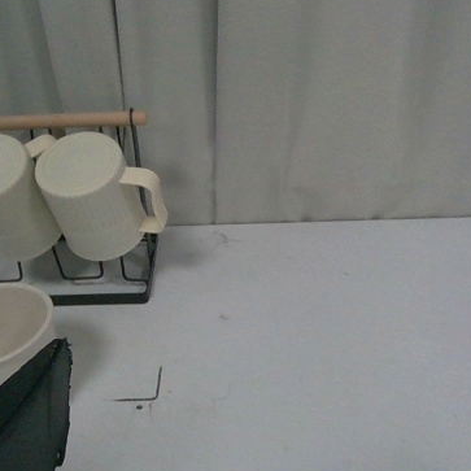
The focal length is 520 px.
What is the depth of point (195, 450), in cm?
37.3
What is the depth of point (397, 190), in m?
0.62
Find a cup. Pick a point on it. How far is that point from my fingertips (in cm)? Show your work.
Where the fingertips would meet: at (259, 341), depth ~ 10.0 cm
Cup: at (86, 181), depth ~ 41.9 cm
Forward = object depth - fingertip depth = 41.9 - 10.0 = 31.9 cm
Right of the fingertips ~ -11.5 cm
Down from the fingertips ~ -5.9 cm
Distance = sqrt(forward**2 + right**2 + down**2) = sqrt(31.9**2 + (-11.5)**2 + (-5.9)**2) = 34.4 cm
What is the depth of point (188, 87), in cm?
52.8
